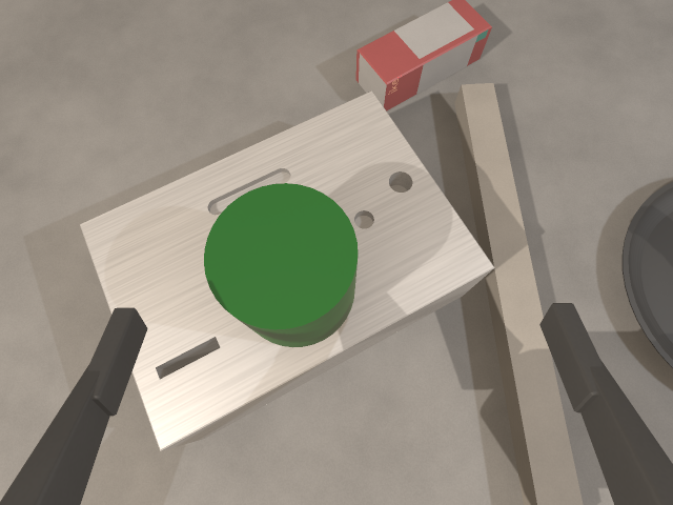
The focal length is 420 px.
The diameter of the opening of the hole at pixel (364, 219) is 9 mm.
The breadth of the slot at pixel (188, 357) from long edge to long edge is 5 mm.
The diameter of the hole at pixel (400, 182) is 11 mm.
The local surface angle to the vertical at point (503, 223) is 90 degrees.
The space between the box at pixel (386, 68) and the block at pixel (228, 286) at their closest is 28 mm.
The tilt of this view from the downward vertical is 19 degrees.
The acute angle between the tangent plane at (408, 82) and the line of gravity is 0 degrees.
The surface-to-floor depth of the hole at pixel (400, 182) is 13 mm.
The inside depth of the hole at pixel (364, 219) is 5 mm.
